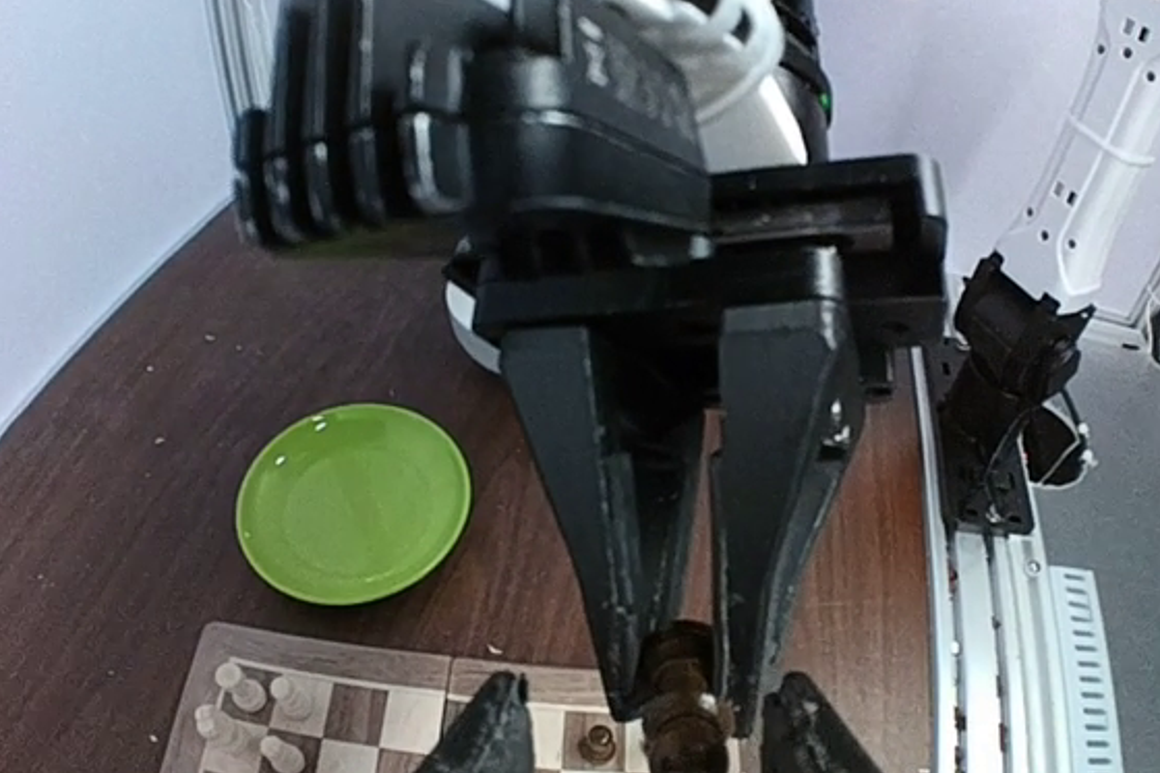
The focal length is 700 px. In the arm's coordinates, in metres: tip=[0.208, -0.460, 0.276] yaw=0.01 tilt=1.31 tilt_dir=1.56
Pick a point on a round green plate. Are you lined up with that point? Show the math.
Round green plate: pixel (355, 500)
Where the gripper would land if lowered vertically: (647, 724)
Error right in the picture ≈ -0.171 m
Error up in the picture ≈ 0.212 m
Picture right, in the arm's axes = (cos(yaw), sin(yaw)) = (cos(0.01), sin(0.01)) = (1.000, 0.010)
Picture up, in the arm's axes = (-sin(yaw), cos(yaw)) = (-0.010, 1.000)
Move = error right × picture right + error up × picture up = -0.171 × (1.000, 0.010) + 0.212 × (-0.010, 1.000) = (-0.173, 0.210) m
Goal = tip + move = (0.208, -0.460) + (-0.173, 0.210) = (0.035, -0.250) m
Distance to move = √((-0.173)² + 0.210²) = 0.272 m
Lined up (within 0.02 m)? 0.272 ≥ 0.02, so no
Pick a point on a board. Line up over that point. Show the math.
Board: pixel (386, 705)
Where the gripper would land if lowered vertically: (647, 724)
Error right in the picture ≈ -0.115 m
Error up in the picture ≈ 0.077 m
Picture right, in the arm's axes = (cos(yaw), sin(yaw)) = (cos(0.01), sin(0.01)) = (1.000, 0.010)
Picture up, in the arm's axes = (-sin(yaw), cos(yaw)) = (-0.010, 1.000)
Move = error right × picture right + error up × picture up = -0.115 × (1.000, 0.010) + 0.077 × (-0.010, 1.000) = (-0.116, 0.076) m
Goal = tip + move = (0.208, -0.460) + (-0.116, 0.076) = (0.092, -0.384) m
Distance to move = √((-0.116)² + 0.076²) = 0.139 m
Lined up before moving (within 0.02 m)? 0.139 ≥ 0.02, so no
